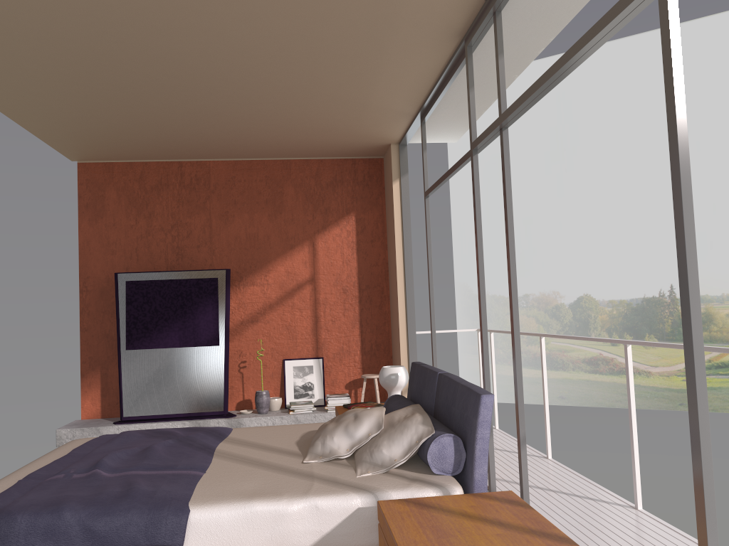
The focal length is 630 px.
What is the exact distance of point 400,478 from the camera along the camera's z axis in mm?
2830

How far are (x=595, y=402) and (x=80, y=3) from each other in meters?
21.6

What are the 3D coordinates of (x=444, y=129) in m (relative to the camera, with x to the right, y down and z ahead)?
(0.82, -1.48, 6.47)

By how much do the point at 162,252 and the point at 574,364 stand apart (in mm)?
18376

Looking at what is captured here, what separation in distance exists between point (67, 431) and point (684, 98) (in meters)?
6.32

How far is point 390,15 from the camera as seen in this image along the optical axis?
3933 mm

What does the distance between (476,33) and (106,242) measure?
488 cm

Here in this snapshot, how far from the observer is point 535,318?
76.0ft

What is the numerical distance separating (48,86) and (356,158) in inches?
138

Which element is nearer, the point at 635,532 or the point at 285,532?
the point at 285,532

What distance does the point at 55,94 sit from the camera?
5021 mm

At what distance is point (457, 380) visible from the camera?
10.7 feet

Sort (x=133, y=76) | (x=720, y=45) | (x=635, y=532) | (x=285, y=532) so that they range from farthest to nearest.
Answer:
(x=720, y=45)
(x=133, y=76)
(x=635, y=532)
(x=285, y=532)

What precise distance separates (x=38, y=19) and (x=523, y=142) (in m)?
21.6

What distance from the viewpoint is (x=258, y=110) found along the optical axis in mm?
5635

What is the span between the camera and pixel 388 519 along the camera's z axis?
2306mm

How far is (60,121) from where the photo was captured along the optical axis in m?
5.72

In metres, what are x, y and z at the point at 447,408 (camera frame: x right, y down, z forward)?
(0.43, 0.71, 3.30)

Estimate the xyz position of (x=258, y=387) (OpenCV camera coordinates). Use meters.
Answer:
(-1.21, 1.30, 7.18)

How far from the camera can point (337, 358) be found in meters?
7.30

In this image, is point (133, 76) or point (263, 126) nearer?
point (133, 76)

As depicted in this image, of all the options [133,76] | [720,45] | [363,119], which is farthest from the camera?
[720,45]

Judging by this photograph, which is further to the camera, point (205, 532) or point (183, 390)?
point (183, 390)
